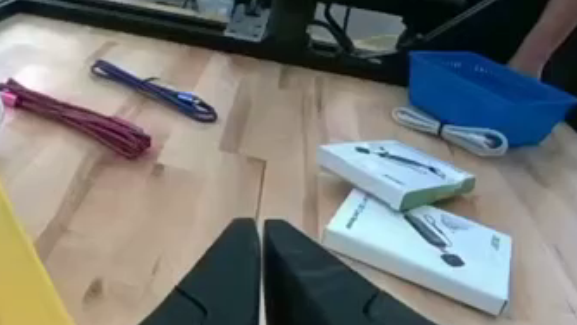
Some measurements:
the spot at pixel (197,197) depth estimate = 13 inches
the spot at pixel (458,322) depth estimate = 12 inches
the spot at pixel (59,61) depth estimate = 17 inches
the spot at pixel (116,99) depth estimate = 16 inches
